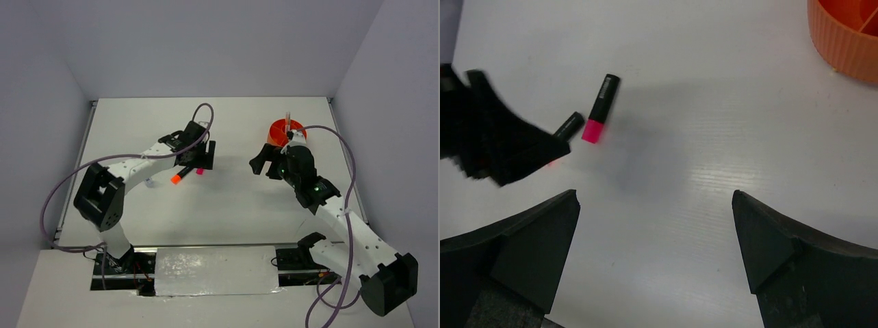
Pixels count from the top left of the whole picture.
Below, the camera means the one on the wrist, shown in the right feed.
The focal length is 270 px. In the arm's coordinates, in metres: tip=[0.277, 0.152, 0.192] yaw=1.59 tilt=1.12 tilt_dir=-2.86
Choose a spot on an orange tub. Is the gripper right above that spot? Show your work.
Orange tub: pixel (843, 41)
Going straight down, the gripper lands at: (736, 204)
Error right in the image ≈ 0.108 m
Error up in the image ≈ 0.119 m
Image right, in the arm's axes = (cos(yaw), sin(yaw)) = (cos(1.59), sin(1.59)) = (-0.019, 1.000)
Image up, in the arm's axes = (-sin(yaw), cos(yaw)) = (-1.000, -0.019)
Move = error right × image right + error up × image up = 0.108 × (-0.019, 1.000) + 0.119 × (-1.000, -0.019) = (-0.121, 0.106) m
Target = tip + move = (0.277, 0.152) + (-0.121, 0.106) = (0.156, 0.258) m
Length of the move = √((-0.121)² + 0.106²) = 0.161 m
Lined up (within 0.02 m)? 0.161 ≥ 0.02, so no
